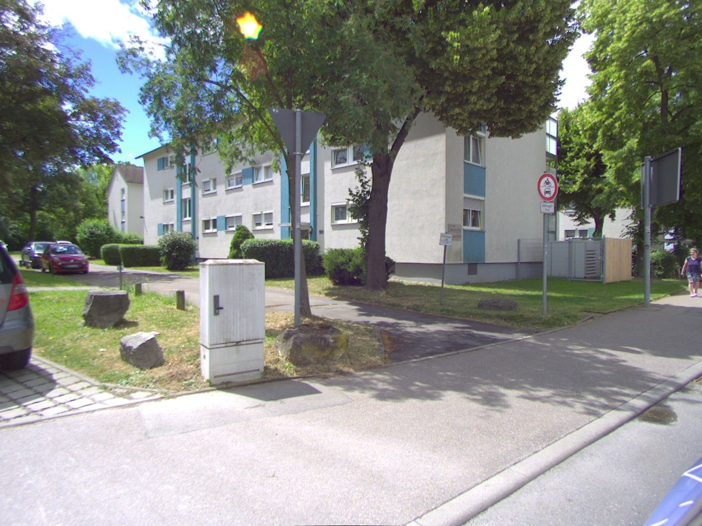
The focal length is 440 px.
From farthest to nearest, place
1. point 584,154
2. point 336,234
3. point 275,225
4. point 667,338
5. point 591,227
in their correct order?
point 591,227 > point 584,154 > point 275,225 > point 336,234 > point 667,338

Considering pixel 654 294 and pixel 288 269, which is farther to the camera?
pixel 288 269

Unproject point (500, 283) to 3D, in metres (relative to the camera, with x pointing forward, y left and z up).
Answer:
(16.84, -5.76, -0.76)

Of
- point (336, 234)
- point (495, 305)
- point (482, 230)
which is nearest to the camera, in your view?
point (495, 305)

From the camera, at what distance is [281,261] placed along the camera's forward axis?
18.0m

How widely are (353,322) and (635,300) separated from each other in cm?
894

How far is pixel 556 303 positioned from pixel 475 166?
829 cm

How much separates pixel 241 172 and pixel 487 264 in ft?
52.7

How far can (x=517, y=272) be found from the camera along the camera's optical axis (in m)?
21.1

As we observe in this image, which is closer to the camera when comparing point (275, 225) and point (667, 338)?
point (667, 338)

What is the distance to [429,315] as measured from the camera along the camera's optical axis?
999 centimetres

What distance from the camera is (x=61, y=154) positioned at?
901 inches

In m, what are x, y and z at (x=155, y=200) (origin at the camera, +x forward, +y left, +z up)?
(36.87, 16.62, 5.11)

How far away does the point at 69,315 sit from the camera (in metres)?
7.55

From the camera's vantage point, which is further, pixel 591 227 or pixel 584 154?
pixel 591 227

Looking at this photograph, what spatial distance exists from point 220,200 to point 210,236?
2.65m

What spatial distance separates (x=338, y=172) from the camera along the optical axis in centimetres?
2070

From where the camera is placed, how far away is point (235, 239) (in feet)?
71.6

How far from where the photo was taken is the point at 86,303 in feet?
23.1

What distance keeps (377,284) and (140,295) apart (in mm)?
6458

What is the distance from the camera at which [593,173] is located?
32.8 meters

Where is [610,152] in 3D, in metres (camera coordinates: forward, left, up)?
(21.54, -12.78, 5.26)

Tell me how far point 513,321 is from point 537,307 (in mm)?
1159
